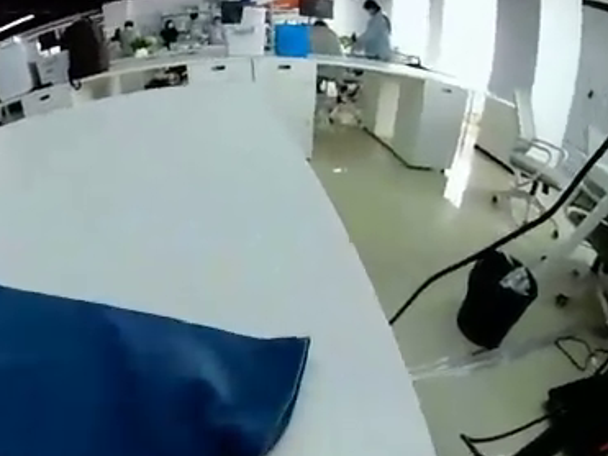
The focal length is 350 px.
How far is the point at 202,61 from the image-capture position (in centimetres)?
196.2

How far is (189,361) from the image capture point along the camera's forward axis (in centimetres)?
13.7

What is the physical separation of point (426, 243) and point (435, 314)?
0.531 m

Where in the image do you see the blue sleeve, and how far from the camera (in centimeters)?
(72,378), 12.4 centimeters

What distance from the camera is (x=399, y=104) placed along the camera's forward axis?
2.690m

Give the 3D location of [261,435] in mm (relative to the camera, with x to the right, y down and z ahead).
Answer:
(-13, 76, 112)

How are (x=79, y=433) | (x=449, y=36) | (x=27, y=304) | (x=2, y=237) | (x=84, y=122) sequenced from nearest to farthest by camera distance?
(x=79, y=433) < (x=27, y=304) < (x=2, y=237) < (x=84, y=122) < (x=449, y=36)

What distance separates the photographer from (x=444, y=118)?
244.3 centimetres

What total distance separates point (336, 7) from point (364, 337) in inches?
224.30

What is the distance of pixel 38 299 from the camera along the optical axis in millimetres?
165

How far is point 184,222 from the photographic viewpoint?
25.5cm

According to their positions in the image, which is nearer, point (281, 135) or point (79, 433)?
point (79, 433)

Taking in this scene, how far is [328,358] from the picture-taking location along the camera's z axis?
0.162 metres

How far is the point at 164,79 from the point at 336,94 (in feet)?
7.557

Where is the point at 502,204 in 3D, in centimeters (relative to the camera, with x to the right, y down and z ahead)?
(150.4, -24.8, 232.9)

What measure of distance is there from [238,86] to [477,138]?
3.382 metres

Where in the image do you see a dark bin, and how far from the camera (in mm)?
[495,299], 1059 mm

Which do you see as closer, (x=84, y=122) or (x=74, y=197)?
(x=74, y=197)

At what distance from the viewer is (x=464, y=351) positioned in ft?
3.665
